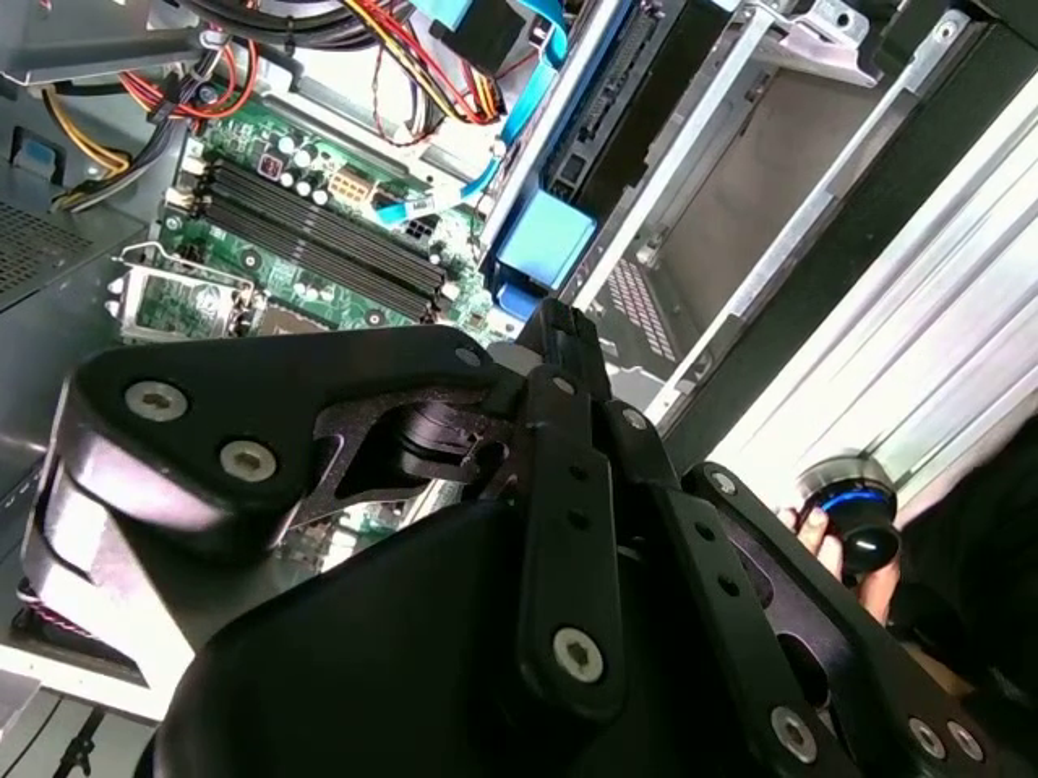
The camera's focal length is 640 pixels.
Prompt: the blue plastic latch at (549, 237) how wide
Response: 2.3 cm.

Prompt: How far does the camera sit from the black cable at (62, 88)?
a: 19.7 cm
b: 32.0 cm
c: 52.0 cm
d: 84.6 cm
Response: b

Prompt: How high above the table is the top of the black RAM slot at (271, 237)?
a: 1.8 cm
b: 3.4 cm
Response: a

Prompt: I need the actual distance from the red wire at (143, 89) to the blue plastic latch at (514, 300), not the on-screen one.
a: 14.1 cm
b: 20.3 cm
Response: b

